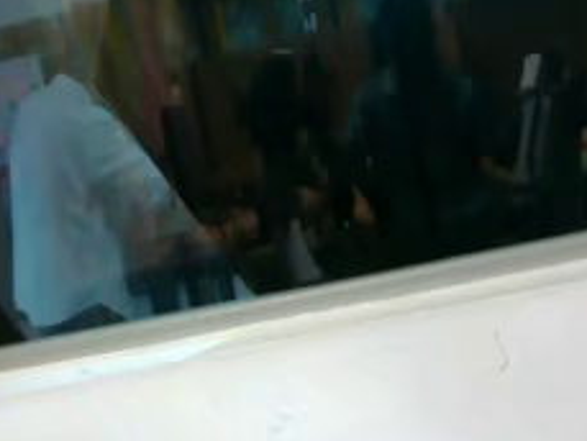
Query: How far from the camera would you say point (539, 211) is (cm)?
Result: 70.8 centimetres
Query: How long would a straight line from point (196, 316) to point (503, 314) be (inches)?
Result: 10.1 inches
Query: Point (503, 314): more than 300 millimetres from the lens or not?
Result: Yes
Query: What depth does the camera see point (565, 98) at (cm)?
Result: 69.1 centimetres
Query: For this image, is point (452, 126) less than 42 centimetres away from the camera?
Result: No
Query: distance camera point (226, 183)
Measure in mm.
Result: 699 millimetres
